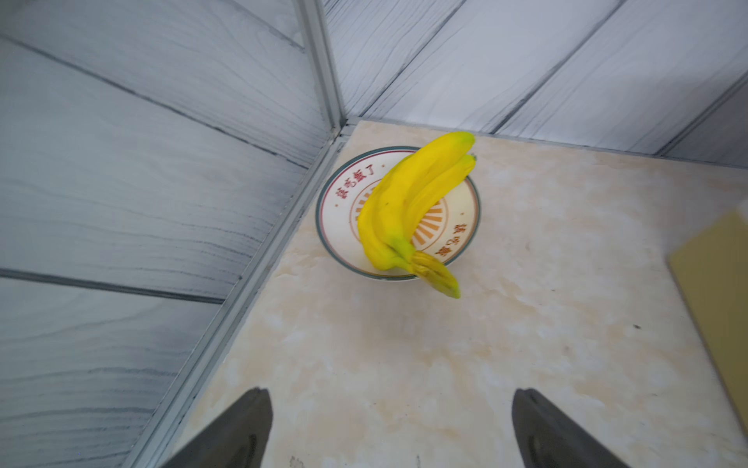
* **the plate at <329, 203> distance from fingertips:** 27.0 cm
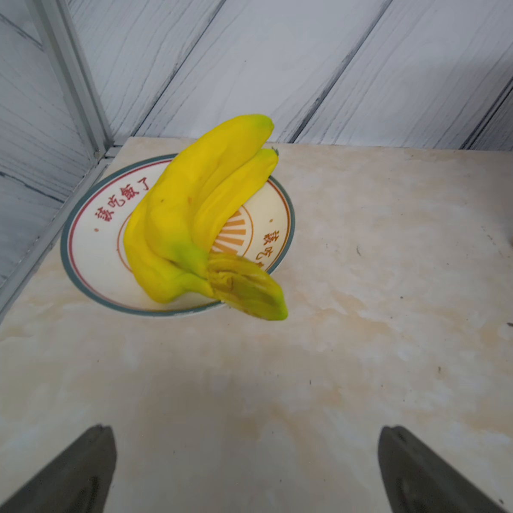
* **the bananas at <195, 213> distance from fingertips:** 15.2 cm
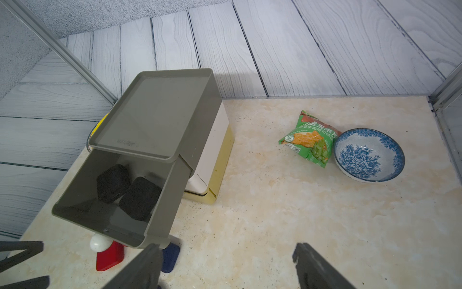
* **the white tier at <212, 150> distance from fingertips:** 27.3 cm
